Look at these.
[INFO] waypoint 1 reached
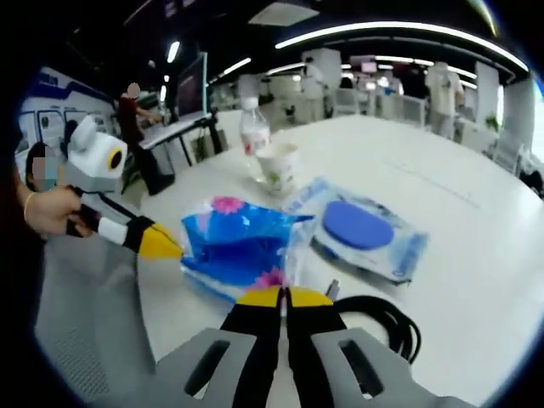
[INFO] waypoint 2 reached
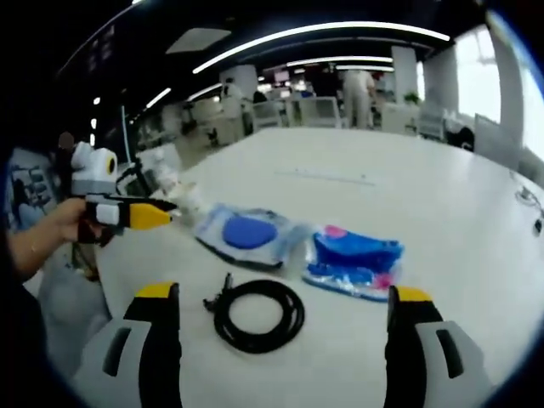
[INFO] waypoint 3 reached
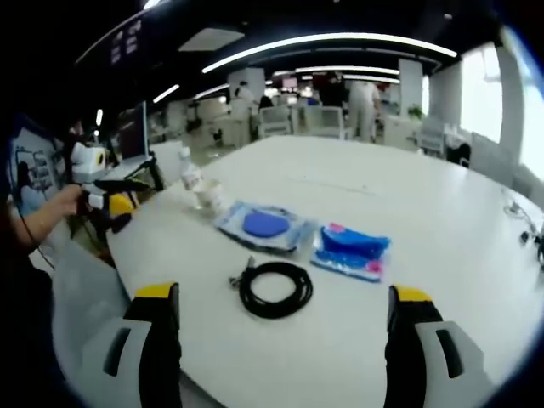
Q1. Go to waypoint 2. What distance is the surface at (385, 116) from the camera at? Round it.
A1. About 229 centimeters from the camera.

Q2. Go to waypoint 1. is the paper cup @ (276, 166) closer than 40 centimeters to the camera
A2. yes

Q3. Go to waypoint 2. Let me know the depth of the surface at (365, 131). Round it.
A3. Looks like 81 centimeters.

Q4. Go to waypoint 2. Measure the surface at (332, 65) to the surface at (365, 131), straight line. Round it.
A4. About 250 centimeters apart.

